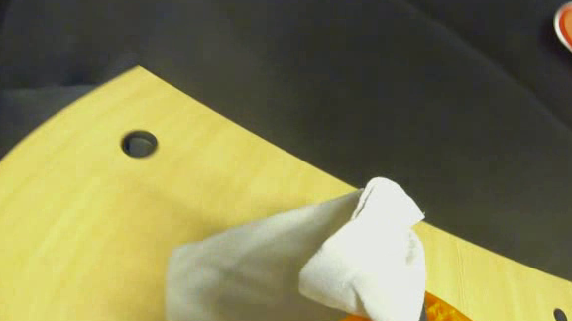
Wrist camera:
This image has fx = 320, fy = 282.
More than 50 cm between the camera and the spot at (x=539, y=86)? no
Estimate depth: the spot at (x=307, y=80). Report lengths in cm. about 40.4 cm
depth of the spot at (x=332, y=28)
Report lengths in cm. about 33.8 cm
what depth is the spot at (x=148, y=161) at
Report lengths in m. about 0.431 m
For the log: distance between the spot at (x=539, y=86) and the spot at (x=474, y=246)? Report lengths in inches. about 15.5 in
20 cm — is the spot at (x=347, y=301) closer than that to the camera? yes
